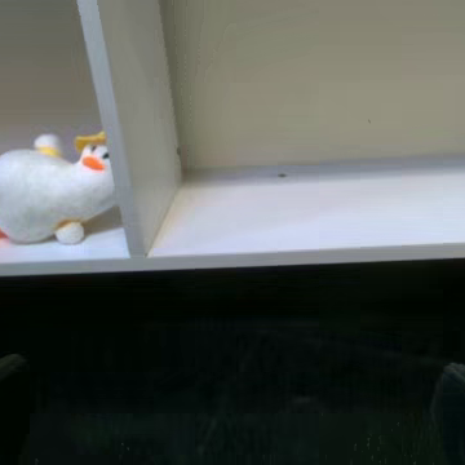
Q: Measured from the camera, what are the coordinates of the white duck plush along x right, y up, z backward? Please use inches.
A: (-5.6, 1.3, -12.9)
